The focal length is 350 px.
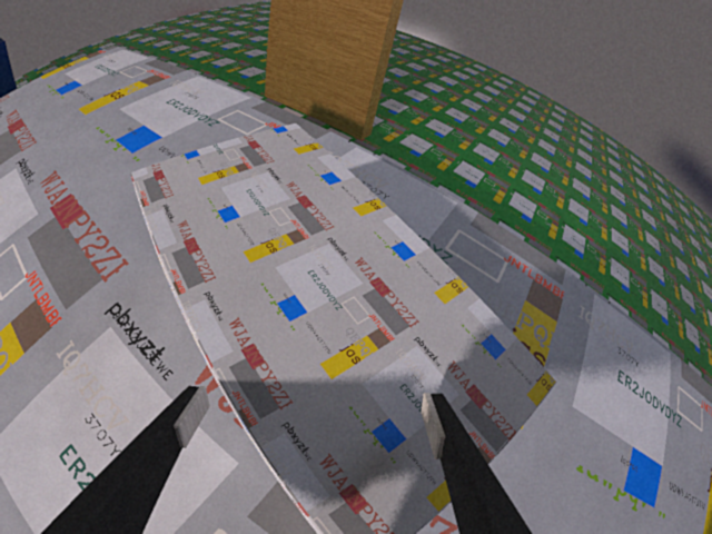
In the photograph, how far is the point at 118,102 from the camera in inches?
15.70

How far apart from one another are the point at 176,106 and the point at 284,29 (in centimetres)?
170.7

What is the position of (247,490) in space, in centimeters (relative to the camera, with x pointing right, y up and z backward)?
(-6.2, -12.8, -16.7)

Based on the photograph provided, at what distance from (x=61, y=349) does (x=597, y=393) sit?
0.430 m

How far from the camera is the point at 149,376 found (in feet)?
0.642

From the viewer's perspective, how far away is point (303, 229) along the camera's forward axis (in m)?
0.169

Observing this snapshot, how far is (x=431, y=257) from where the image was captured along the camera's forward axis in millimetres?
173

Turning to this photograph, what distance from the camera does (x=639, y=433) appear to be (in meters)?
0.221

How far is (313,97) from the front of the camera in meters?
1.877

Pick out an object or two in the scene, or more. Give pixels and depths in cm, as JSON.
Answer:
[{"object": "box", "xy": [330, 327], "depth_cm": 13.9}]

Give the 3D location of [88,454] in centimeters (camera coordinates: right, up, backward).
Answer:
(-16.6, -11.7, -15.2)

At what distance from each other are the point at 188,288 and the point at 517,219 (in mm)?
1839

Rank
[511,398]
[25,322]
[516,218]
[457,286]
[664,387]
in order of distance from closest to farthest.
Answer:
[511,398], [457,286], [25,322], [664,387], [516,218]

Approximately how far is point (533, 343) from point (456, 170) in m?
1.773

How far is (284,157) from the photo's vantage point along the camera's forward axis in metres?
0.204

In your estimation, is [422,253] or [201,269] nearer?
[201,269]

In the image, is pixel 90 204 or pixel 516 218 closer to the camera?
pixel 90 204

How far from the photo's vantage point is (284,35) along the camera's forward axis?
1.693m
